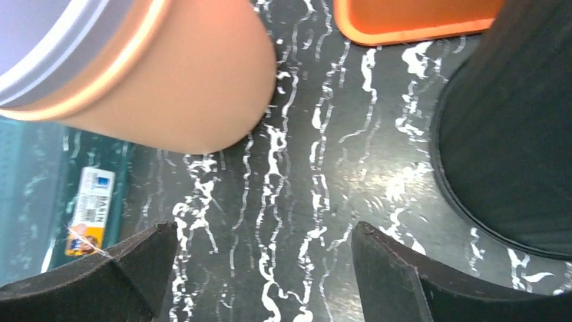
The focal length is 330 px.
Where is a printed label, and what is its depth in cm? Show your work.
Location: (96, 180)
Opposite edges: (74, 210), (106, 217)
Size in the image = √((106 − 74)² + (217 − 210)²) = 33 px
Actual size ≈ 4.5 cm
Distance from the camera = focal length × actual size ÷ size in the image = 330 × 4.5 ÷ 33 = 45.0 cm
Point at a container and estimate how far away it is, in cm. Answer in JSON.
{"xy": [377, 22], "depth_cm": 38.9}
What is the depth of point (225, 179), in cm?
44.8
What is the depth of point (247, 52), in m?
0.328
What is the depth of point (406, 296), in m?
0.086
